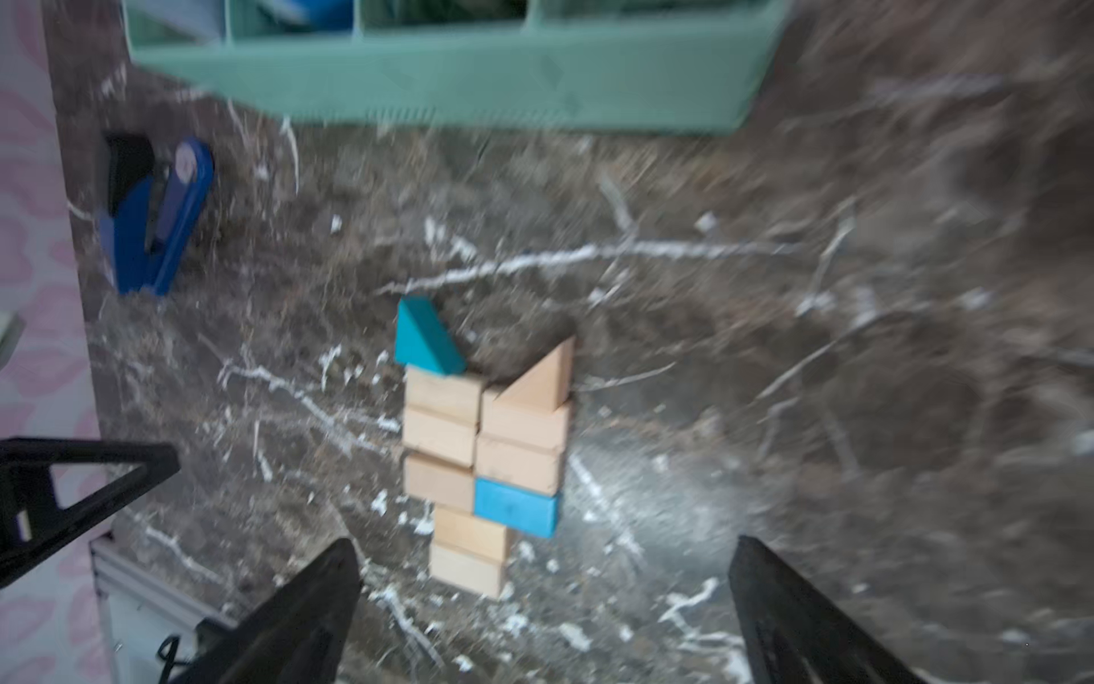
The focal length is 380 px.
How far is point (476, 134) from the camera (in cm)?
24.8
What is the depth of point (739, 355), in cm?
21.8
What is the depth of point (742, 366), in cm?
21.9
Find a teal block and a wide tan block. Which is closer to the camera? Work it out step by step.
Teal block: pixel (427, 350), depth ~ 25.3 cm
Wide tan block: pixel (442, 438), depth ~ 27.9 cm
Compare the depths: 25.3 < 27.9
Closer: teal block
